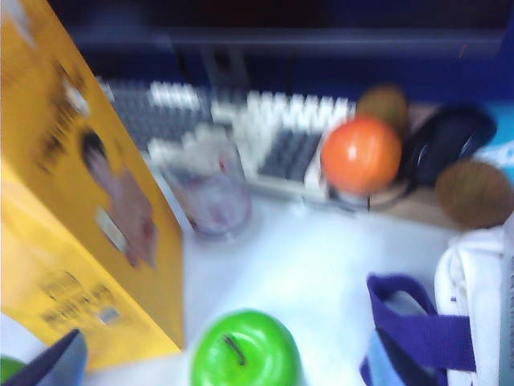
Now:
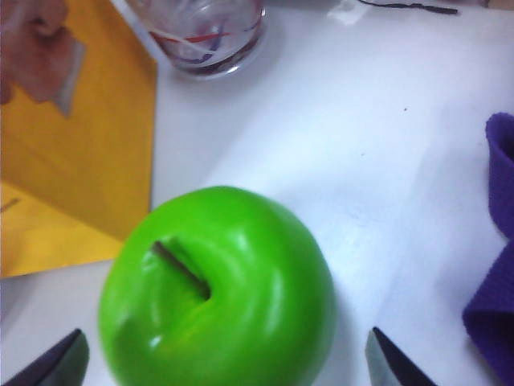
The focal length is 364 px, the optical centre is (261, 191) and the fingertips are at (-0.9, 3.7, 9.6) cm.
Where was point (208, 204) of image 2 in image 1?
[243, 318]
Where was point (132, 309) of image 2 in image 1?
[210, 370]
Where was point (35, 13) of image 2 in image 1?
[143, 217]
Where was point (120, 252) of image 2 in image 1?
[196, 344]
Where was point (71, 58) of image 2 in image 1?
[154, 236]
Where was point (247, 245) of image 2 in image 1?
[264, 337]
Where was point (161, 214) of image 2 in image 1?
[219, 323]
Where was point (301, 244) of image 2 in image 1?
[287, 337]
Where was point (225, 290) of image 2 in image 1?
[255, 359]
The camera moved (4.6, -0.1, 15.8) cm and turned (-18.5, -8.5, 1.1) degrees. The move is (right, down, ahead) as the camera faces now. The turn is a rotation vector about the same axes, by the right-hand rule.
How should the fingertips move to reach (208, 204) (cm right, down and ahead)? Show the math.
Match in image 1: (243, 318)
Lens distortion: small
Corrected for the turn = (243, 318) rotated by (18.5, 8.5, -1.1) degrees = (298, 196)
Shift in x = 298 - 208 = 90 px
Pixels from centre = 298 - 261 = 37 px
Depth = (focal length * move right - pixels from centre * move ahead) / shift = (364 * 4.6 - 37 * 15.8) / 90 = (1674.4 - 584.6) / 90 = 1089.8 / 90 = 12.1 cm
Right of the camera = (x - centre x) * depth / focal length = (208 - 261) * 12.1 / 364 = -1.8 cm
Down from the camera = (y - centre y) * depth / focal length = (204 - 191) * 12.1 / 364 = 0.4 cm
Offset = (right, down, depth) - fingertips = (-1.8, 0.4, 12.1) - (-0.9, 3.7, 9.6) = (-0.9, -3.3, 2.5) cm
Would the fingertips close on that exact spot? no
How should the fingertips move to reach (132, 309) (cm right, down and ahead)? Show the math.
Match in image 1: (210, 370)
Lens distortion: small
Corrected for the turn = (210, 370) rotated by (18.5, 8.5, -1.1) degrees = (269, 239)
Shift in x = 269 - 132 = 137 px
Pixels from centre = 269 - 261 = 8 px
Depth = (focal length * move right - pixels from centre * move ahead) / shift = (364 * 4.6 - 8 * 15.8) / 137 = (1674.4 - 126.4) / 137 = 1548 / 137 = 11.3 cm
Right of the camera = (x - centre x) * depth / focal length = (132 - 261) * 11.3 / 364 = -4.0 cm
Down from the camera = (y - centre y) * depth / focal length = (309 - 191) * 11.3 / 364 = 3.7 cm
Offset = (right, down, depth) - fingertips = (-4.0, 3.7, 11.3) - (-0.9, 3.7, 9.6) = (-3.1, 0.0, 1.7) cm
Would the fingertips close on that exact spot? maybe
